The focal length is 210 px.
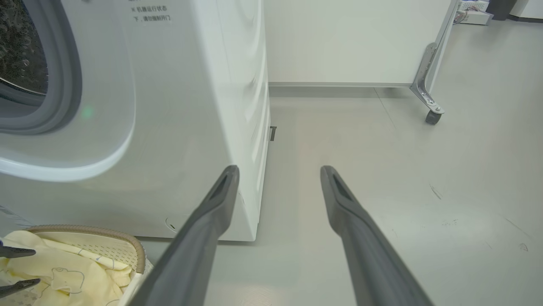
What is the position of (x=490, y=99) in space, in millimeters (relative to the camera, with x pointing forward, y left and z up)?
(856, -929, 293)

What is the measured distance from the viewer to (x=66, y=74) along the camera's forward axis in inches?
7.73

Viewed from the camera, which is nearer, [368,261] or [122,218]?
[368,261]

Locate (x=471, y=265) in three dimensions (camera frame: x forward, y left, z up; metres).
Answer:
(0.389, -0.386, -0.188)

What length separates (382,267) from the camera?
0.061 metres

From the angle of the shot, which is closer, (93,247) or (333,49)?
(93,247)

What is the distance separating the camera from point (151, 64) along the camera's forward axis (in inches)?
6.79

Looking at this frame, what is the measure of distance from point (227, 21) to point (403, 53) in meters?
0.759

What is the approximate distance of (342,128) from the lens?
29.42 inches

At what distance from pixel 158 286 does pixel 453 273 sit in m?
0.522

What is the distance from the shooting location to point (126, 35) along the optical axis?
0.157 meters

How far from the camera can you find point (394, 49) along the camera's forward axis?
717mm

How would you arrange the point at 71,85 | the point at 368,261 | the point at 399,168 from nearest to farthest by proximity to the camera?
the point at 368,261 → the point at 71,85 → the point at 399,168

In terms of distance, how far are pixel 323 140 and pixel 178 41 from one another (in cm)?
59.5

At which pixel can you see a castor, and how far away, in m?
[432, 117], 0.718 m

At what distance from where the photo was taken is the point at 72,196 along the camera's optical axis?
0.320 metres

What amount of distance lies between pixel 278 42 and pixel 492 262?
32.18 inches

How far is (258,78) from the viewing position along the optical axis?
0.448 meters

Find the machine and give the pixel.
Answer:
(191, 106)
